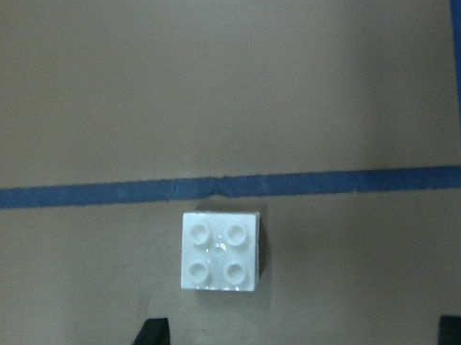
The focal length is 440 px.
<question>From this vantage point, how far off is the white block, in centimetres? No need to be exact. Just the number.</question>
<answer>19</answer>
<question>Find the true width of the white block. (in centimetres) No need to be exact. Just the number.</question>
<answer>3</answer>
